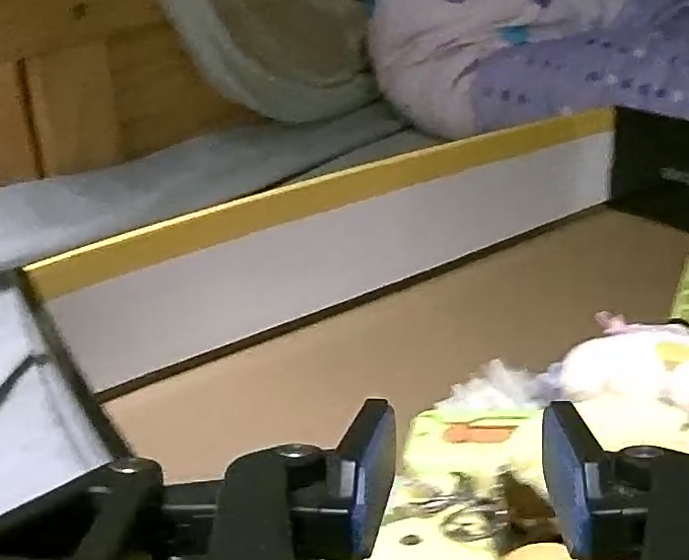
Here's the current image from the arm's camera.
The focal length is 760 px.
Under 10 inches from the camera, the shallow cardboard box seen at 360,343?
No.
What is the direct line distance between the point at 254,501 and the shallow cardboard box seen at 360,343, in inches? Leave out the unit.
16.0
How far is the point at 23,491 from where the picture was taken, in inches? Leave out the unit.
14.4
